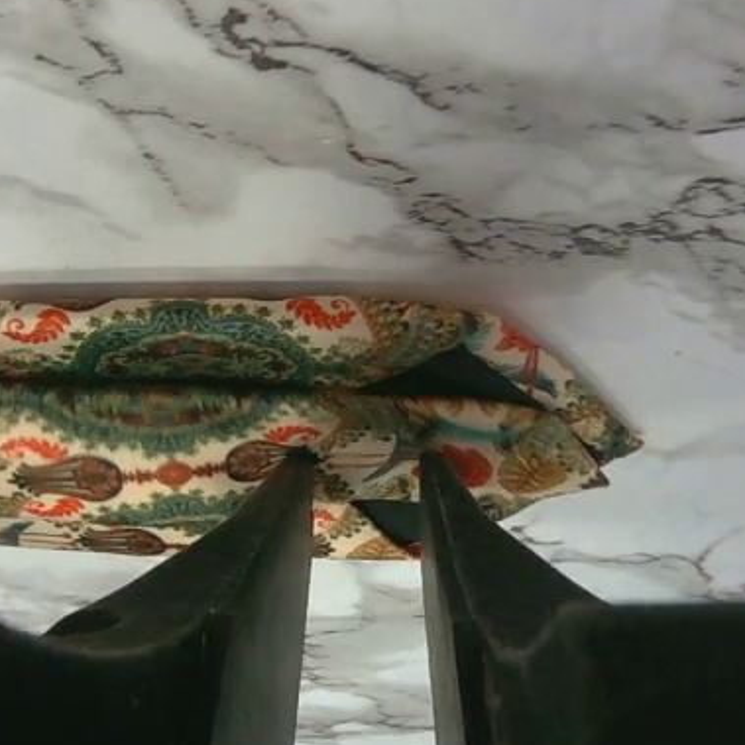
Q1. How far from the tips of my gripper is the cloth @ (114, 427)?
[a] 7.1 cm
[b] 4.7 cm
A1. b

